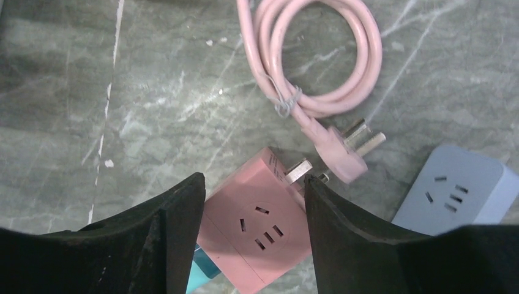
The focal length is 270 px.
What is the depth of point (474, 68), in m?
0.182
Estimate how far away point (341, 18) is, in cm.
18.3
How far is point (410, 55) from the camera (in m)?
0.183
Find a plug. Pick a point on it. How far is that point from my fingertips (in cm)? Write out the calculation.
Where the fingertips would meet: pixel (254, 179), depth ≈ 14.9 cm
Plug: pixel (253, 235), depth ≈ 14.5 cm
Forward = object depth − fingertip depth = 14.5 − 14.9 = -0.4 cm
Right of the fingertips ≈ 0.0 cm
Down from the fingertips ≈ 3.0 cm
Straight-line distance = √(forward² + right² + down²) = √((-0.4)² + 0.0² + 3.0²) = 3.0 cm
